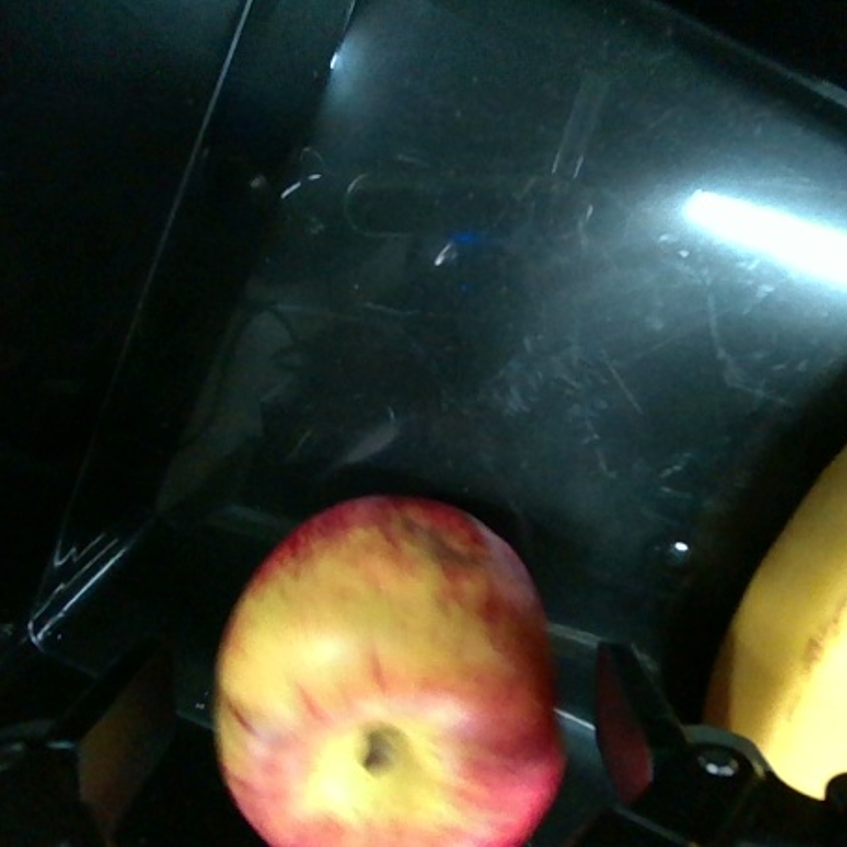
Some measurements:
Question: sideways offset the apple located at <385, 675> vs gripper
Answer: 0.2 cm right

